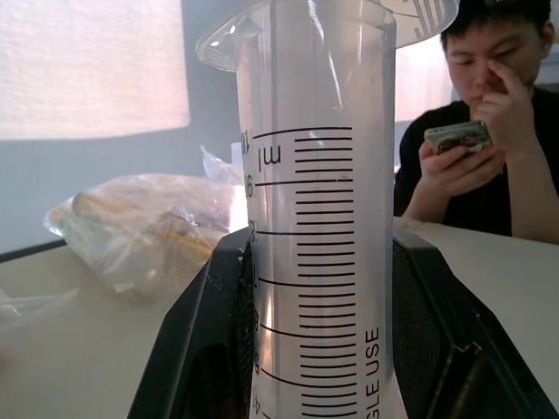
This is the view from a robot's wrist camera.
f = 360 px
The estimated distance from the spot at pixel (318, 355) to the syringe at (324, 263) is 0.022m.
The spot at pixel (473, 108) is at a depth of 0.577m.
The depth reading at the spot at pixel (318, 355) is 0.081m.
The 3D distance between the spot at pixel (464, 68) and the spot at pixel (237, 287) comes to 0.628m.
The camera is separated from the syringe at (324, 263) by 0.079m.
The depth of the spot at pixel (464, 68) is 0.566m.
